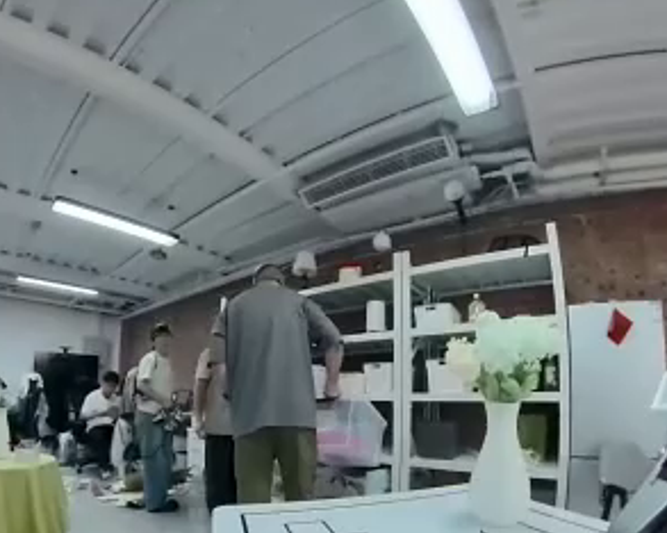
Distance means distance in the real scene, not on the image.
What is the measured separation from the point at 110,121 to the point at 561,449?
371.1 cm

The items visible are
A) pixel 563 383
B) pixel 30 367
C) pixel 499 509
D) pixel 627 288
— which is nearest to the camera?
pixel 499 509

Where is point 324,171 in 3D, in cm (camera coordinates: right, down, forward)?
(-8.0, -84.2, 317.3)

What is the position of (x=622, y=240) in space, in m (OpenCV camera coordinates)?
(2.159, -0.345, 2.246)

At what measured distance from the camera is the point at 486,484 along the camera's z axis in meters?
0.439

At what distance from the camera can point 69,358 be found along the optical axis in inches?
188.35

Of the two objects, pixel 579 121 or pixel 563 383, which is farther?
pixel 579 121

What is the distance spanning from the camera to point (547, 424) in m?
1.772

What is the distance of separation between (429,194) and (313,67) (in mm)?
1309

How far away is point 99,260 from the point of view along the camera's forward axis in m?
4.633

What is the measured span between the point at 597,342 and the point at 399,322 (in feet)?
4.045

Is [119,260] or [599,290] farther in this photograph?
[119,260]

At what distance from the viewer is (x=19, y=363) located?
165.16 inches

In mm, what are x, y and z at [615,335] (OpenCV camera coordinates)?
(1552, 275, 1566)

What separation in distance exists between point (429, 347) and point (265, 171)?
1.923m

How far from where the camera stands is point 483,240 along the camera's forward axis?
288.1 cm

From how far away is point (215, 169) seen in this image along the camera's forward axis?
313.9 centimetres

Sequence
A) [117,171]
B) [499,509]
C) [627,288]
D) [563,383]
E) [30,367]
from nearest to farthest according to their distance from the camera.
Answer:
1. [499,509]
2. [563,383]
3. [627,288]
4. [117,171]
5. [30,367]

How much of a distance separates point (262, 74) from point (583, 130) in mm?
2303

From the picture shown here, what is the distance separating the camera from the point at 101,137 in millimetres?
2581

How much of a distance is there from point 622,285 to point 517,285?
2.606ft

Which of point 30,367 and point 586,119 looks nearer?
point 586,119

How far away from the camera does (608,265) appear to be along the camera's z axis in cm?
224.9
